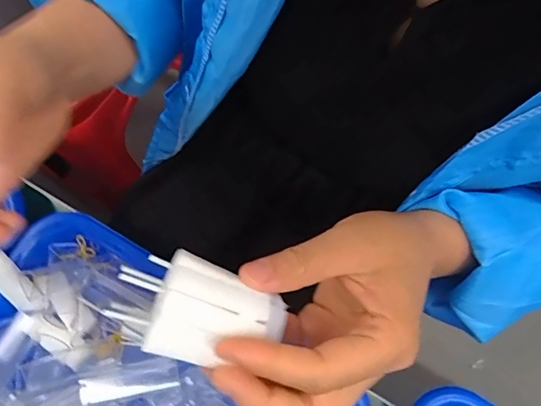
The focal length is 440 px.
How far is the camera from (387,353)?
18.5 cm

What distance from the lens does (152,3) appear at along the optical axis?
0.298 meters

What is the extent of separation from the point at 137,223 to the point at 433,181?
0.306 metres

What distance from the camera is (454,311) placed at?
0.918ft

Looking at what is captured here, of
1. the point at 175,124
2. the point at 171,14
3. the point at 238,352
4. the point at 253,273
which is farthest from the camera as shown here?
the point at 175,124

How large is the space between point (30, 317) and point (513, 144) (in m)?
0.295

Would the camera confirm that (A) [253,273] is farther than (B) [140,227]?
No

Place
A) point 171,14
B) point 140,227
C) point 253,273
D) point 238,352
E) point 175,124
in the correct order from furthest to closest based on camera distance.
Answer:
point 140,227, point 175,124, point 171,14, point 253,273, point 238,352

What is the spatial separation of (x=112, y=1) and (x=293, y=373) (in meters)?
0.246

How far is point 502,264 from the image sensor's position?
0.823 ft

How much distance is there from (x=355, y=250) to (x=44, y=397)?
19.4cm

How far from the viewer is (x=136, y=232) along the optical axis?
452 millimetres

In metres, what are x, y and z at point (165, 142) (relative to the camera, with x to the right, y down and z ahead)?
(-0.097, -0.055, 0.408)

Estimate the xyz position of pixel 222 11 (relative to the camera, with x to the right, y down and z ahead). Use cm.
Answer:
(-2.9, -11.2, 26.0)

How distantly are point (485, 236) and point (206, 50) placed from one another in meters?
0.205

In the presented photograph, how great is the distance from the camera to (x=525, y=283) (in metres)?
0.261

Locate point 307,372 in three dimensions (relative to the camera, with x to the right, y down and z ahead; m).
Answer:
(0.015, 0.067, 0.174)

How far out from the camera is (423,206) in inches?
10.55

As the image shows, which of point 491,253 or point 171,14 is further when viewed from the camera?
point 171,14

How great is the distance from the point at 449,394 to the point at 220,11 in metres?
0.266

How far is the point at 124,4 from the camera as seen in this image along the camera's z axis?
0.931 feet

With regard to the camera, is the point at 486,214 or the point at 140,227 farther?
the point at 140,227

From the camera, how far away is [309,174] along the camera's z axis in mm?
366
